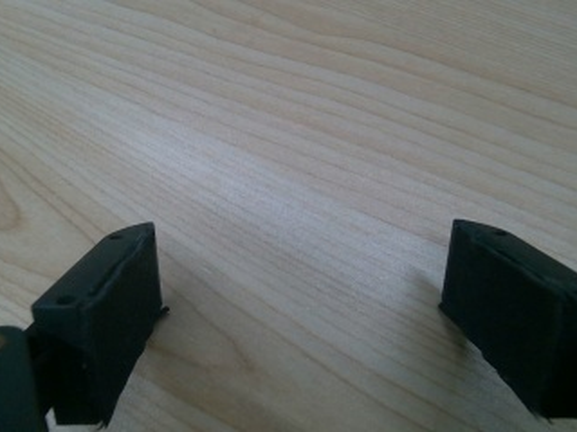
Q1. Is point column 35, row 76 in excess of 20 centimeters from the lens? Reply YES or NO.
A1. NO

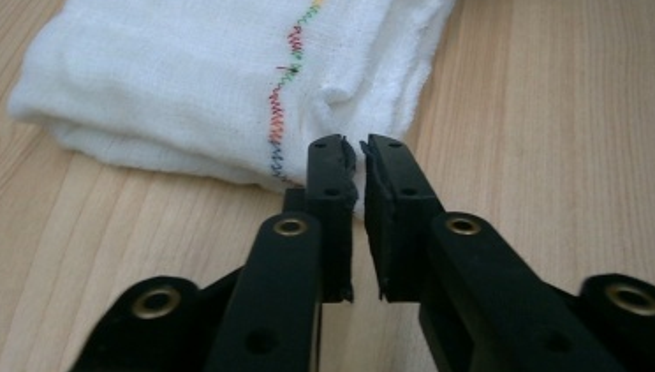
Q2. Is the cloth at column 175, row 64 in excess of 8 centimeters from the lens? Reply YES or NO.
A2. YES

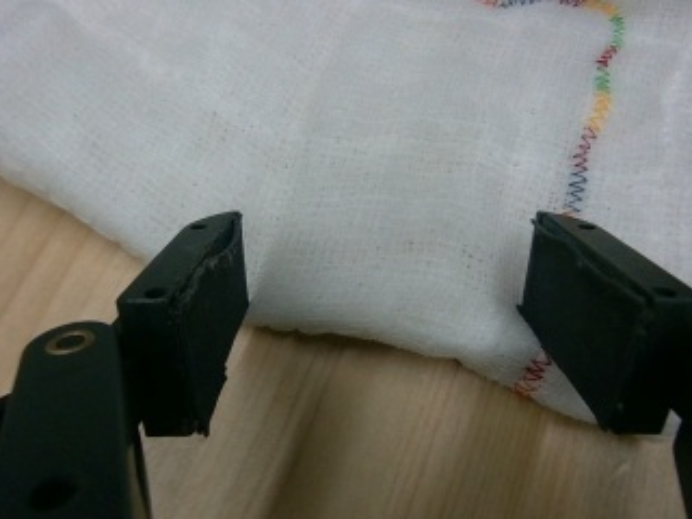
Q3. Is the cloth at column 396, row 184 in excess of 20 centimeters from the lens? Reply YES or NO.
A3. NO

